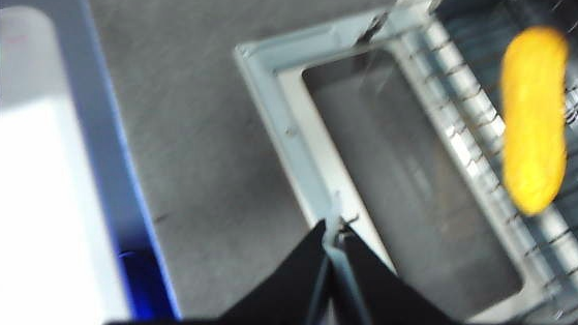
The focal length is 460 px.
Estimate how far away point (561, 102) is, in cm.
30.8
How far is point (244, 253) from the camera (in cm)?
34.7
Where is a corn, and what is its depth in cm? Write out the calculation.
Pixel: (535, 117)
Opposite edges: (531, 215), (535, 27)
Size in pixels = √((535 − 531)² + (215 − 27)²) = 188 px
Actual size ≈ 13.1 cm
Distance from the camera = focal length × actual size ÷ size in pixels = 460 × 13.1 ÷ 188 = 32.1 cm
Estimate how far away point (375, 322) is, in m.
0.078
